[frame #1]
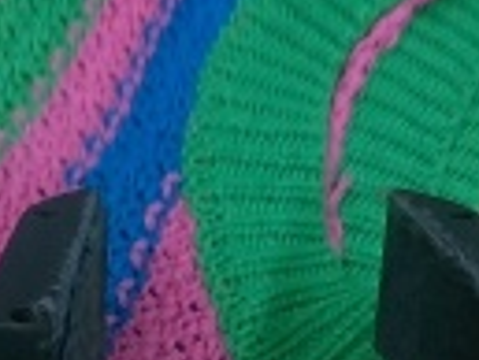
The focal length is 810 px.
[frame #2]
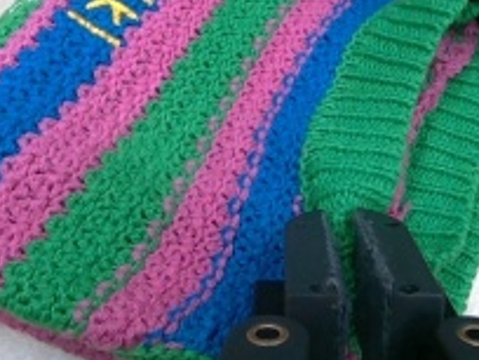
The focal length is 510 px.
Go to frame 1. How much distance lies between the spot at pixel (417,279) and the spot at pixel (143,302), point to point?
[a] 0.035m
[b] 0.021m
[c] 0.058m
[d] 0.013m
[a] 0.035m
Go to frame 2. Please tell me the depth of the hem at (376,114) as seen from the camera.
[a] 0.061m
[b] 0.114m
[b] 0.114m
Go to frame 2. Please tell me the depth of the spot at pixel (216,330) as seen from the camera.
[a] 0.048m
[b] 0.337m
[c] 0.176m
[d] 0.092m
[d] 0.092m
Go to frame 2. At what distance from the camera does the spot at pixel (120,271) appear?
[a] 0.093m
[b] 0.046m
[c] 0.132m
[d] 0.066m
[a] 0.093m
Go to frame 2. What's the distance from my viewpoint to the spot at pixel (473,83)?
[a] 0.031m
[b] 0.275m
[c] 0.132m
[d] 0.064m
[c] 0.132m
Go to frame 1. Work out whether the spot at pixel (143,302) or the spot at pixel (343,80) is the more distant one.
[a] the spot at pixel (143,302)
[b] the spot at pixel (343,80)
[b] the spot at pixel (343,80)
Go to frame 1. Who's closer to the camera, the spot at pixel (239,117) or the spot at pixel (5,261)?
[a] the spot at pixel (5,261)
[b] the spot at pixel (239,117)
[a] the spot at pixel (5,261)
